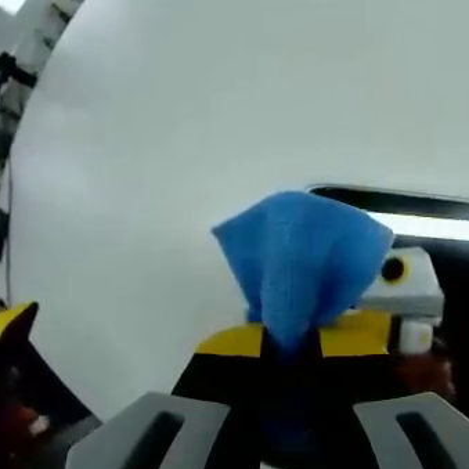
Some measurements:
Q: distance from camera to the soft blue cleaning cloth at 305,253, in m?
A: ~0.104m
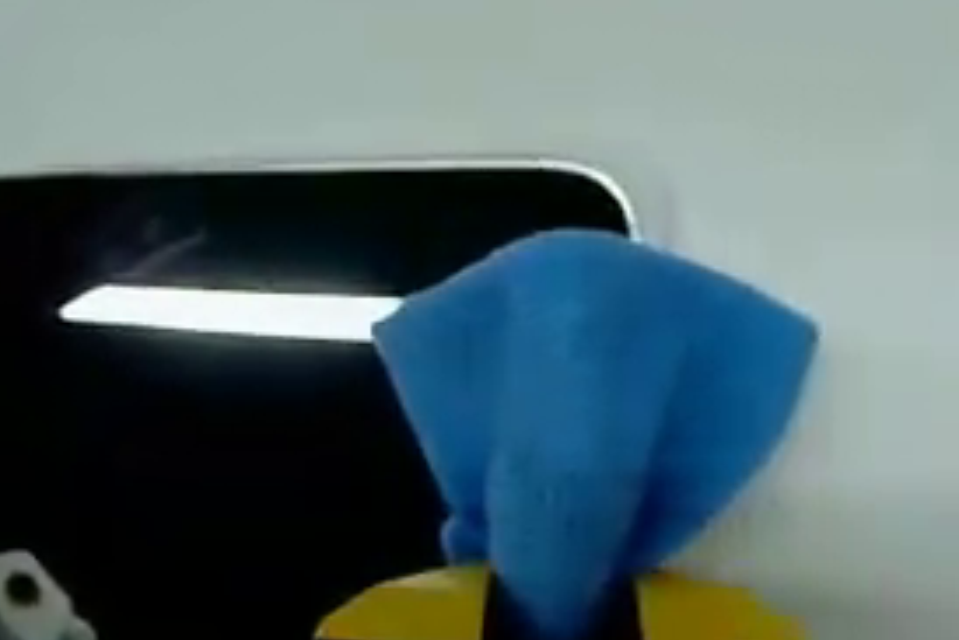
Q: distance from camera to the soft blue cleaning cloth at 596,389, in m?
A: ~0.101m
